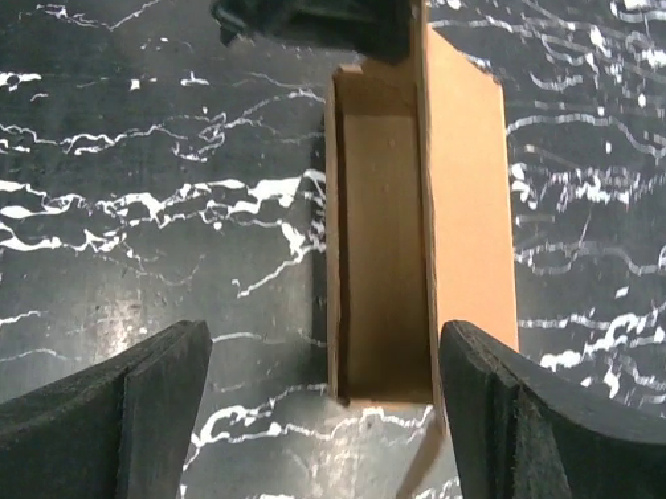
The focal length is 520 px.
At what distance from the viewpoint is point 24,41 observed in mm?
312

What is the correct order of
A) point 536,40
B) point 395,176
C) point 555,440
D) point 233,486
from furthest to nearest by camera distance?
point 536,40 → point 395,176 → point 233,486 → point 555,440

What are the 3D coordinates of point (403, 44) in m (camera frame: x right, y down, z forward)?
(0.032, -0.092, 0.236)

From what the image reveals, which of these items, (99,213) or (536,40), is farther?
(536,40)

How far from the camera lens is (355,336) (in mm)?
303

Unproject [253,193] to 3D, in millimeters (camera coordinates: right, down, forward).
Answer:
(-48, -33, 317)

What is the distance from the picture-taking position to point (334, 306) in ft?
0.982

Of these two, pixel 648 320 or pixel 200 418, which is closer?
pixel 200 418

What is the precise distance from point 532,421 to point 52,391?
0.082 metres

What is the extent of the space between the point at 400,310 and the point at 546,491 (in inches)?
9.23

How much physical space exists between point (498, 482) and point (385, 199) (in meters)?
0.232

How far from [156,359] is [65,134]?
24.6 centimetres

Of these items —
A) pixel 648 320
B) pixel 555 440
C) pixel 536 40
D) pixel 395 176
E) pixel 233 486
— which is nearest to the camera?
pixel 555 440

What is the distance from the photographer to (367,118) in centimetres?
31.8

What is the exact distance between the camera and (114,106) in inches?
12.33

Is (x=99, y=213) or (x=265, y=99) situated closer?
(x=99, y=213)

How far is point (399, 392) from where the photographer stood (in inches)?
11.79

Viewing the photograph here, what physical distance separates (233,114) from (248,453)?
0.201 meters

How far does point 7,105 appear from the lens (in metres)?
0.304

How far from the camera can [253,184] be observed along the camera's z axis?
1.043 ft

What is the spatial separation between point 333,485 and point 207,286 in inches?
5.35

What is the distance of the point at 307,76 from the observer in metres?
0.335

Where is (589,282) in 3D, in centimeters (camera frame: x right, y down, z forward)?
(17.2, 2.2, 34.2)
